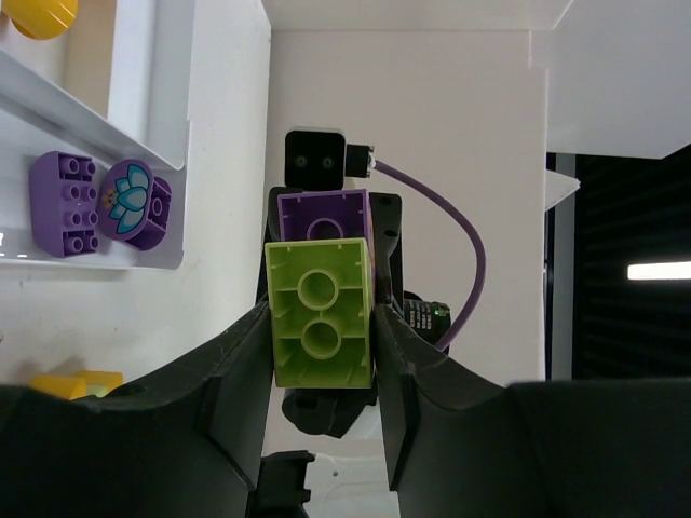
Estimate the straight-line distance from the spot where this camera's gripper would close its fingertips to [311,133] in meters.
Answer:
0.174

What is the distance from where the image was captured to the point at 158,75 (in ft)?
1.217

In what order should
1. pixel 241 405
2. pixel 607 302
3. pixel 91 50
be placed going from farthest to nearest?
pixel 607 302 → pixel 91 50 → pixel 241 405

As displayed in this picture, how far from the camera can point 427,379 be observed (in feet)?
0.264

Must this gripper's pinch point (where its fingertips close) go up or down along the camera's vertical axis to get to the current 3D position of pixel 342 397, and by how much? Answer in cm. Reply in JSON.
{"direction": "down", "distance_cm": 9.1}

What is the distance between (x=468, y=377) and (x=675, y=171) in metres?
3.923

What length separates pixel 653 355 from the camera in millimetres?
3217

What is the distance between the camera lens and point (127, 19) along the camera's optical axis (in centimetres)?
33.6

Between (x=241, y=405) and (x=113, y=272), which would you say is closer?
(x=241, y=405)

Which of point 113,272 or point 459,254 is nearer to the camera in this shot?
point 113,272

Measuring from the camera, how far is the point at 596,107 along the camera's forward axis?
1077 mm

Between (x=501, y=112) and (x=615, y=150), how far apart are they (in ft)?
2.481

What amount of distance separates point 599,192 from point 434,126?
3.705 meters

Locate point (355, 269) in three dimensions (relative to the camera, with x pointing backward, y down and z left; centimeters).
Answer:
(-13.2, 0.1, -0.2)

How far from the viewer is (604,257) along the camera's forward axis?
3.746 m

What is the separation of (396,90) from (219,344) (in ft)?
2.693

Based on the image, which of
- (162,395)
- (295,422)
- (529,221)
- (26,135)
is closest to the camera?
(162,395)

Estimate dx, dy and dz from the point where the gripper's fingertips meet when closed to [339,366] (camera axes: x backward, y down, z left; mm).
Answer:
(14, 16, -3)

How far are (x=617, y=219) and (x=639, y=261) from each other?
444 millimetres

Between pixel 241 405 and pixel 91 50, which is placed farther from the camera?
pixel 91 50

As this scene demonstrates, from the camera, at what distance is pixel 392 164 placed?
82.3 centimetres

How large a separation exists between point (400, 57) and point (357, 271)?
81.4 cm

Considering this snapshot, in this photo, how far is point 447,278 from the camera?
0.817 meters

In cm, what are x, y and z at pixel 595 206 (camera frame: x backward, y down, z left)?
(-387.1, -54.0, -228.9)

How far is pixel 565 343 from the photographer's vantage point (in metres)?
4.007

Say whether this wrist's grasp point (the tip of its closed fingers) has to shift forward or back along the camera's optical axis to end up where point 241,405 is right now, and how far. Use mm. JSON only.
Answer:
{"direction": "back", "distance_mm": 60}

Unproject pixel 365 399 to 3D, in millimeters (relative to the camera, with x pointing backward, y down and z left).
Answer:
(-345, 110, -14)
